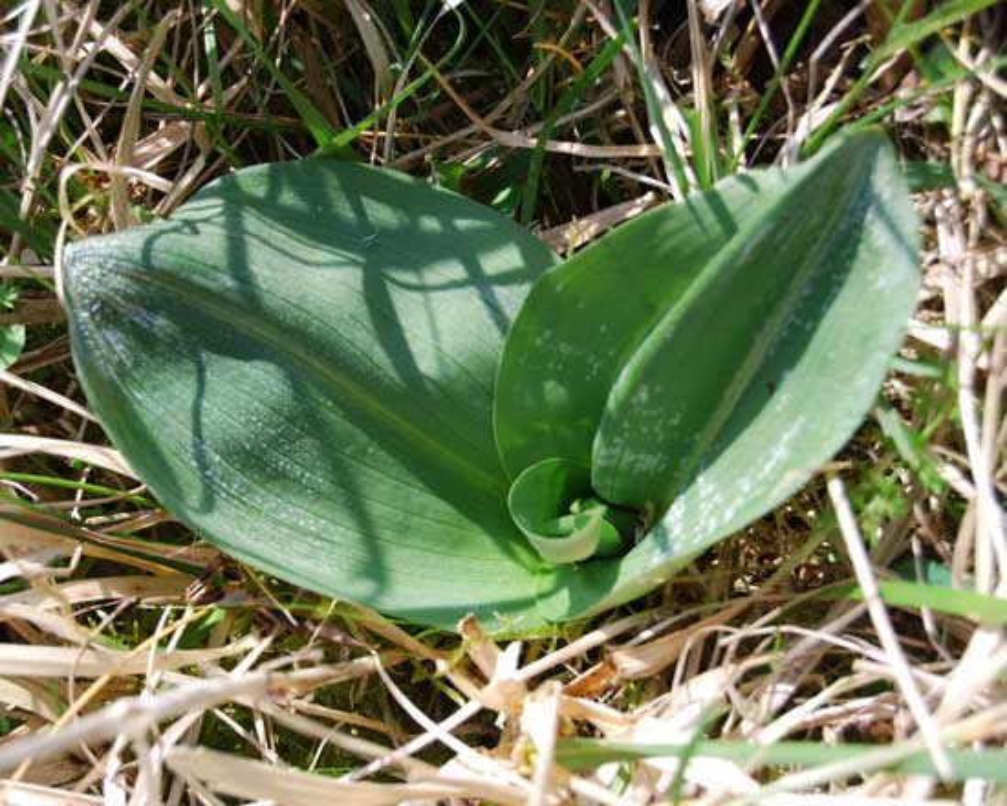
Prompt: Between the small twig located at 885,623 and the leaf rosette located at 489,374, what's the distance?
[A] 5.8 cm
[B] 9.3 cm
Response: [B]

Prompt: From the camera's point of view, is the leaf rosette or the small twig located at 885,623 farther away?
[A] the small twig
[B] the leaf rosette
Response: [B]

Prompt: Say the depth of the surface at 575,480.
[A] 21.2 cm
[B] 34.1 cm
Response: [B]

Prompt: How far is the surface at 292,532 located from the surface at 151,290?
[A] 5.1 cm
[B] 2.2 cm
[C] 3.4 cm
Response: [A]

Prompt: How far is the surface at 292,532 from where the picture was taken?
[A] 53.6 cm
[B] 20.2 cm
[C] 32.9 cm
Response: [C]

